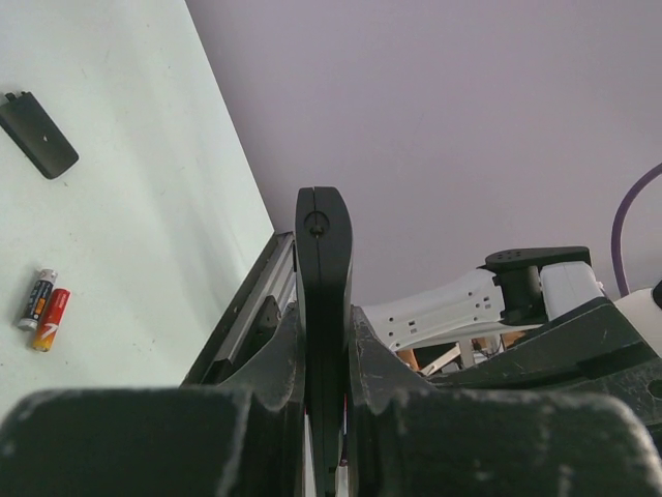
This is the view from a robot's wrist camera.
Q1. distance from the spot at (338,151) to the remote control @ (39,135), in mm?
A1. 497 mm or so.

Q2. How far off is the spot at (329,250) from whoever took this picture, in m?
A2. 0.096 m, roughly.

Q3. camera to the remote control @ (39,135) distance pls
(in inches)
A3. I'd estimate 11.6 in.

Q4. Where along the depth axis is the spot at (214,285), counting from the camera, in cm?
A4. 50.1 cm or so.

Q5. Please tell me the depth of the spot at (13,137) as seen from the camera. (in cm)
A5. Roughly 27.9 cm from the viewpoint.

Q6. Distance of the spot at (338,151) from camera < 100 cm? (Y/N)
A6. Y

